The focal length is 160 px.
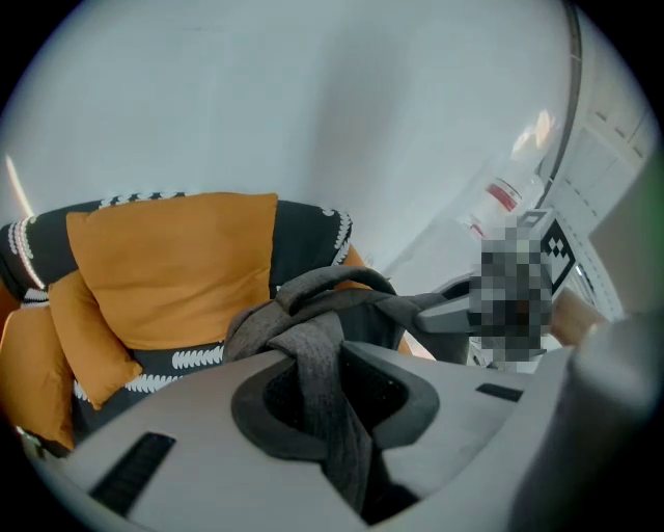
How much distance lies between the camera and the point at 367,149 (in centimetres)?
39.3

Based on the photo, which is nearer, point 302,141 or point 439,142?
point 302,141

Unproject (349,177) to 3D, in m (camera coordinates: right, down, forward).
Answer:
(0.055, -0.279, 0.456)

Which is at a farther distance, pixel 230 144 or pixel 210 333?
pixel 210 333

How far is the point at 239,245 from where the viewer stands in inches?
12.25

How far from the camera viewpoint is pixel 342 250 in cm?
58.5

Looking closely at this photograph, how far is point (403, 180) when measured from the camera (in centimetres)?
53.2

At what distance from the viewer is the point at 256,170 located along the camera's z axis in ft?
1.118

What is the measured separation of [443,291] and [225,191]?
512 mm

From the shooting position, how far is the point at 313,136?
32.3cm

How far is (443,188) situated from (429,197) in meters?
0.101

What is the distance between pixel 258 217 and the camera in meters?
0.320

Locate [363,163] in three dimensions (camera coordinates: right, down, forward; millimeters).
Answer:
(98, -315, 431)

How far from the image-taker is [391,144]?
40.0cm

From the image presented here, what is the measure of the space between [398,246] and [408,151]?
2.009ft

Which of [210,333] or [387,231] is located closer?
[210,333]

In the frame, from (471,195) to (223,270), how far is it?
1183mm
